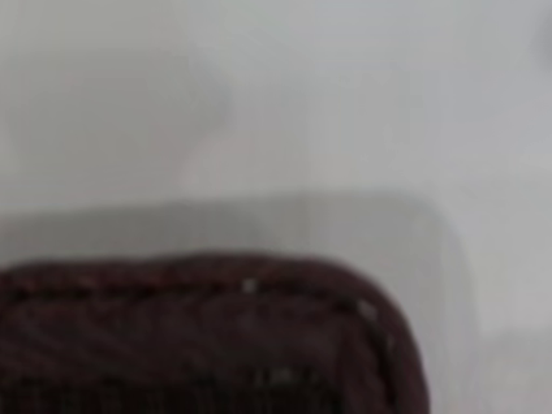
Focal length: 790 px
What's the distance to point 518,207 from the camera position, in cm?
29.4 centimeters.

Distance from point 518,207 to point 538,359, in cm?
5.5 centimeters.

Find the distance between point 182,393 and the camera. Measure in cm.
29.0 centimeters.

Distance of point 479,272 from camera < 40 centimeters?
Yes.

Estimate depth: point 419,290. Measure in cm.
29.6 centimeters.

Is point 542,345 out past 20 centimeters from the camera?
Yes.

